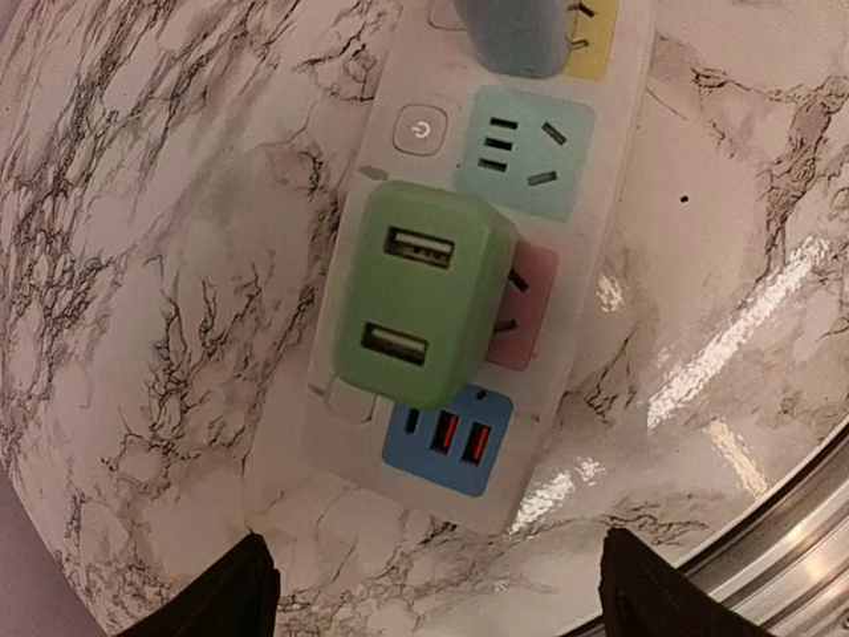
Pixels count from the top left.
| forward end effector travel left to the plug seen at (434,248) | 34 mm |
| horizontal and vertical end effector correction for the plug seen at (434,248) | left: 1 mm, up: 62 mm |
